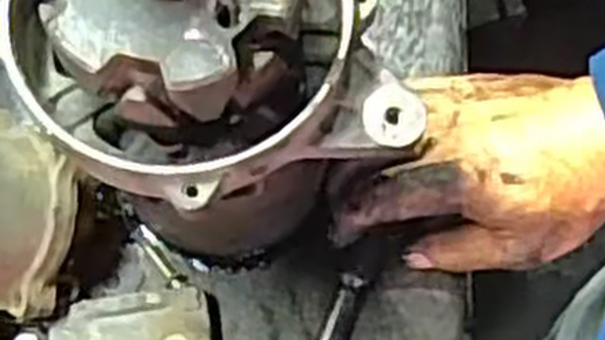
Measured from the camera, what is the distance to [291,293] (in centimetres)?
54.9

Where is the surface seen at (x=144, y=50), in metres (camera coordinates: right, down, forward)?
(-0.054, -0.041, 0.363)

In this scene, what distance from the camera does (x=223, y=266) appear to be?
0.55 m

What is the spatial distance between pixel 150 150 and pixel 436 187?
135 mm

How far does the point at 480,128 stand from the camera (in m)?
0.49

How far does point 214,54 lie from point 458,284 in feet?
0.77

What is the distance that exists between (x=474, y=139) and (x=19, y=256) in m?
0.21

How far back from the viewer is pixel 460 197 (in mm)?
488

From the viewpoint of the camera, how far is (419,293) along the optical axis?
545 millimetres

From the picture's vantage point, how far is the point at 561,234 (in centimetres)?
49.7

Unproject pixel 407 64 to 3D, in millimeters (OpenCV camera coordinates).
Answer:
(57, -58, 582)

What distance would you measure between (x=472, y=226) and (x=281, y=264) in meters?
0.10

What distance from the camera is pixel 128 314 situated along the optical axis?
529 mm

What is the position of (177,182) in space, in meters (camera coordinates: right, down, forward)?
(-0.045, 0.004, 0.389)

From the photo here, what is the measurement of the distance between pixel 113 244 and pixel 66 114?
0.14m

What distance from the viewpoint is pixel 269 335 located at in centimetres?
54.2

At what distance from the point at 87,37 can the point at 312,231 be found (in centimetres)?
21.7

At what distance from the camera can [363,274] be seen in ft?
1.75
